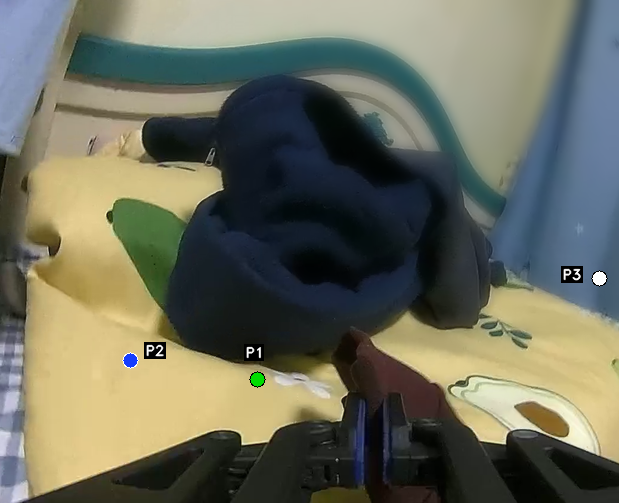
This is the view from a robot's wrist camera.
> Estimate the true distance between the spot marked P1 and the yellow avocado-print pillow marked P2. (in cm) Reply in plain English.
The distance of the spot marked P1 from the yellow avocado-print pillow marked P2 is about 8.1 centimetres.
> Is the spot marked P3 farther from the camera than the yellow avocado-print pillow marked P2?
Yep.
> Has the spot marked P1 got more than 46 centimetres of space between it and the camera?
Nope.
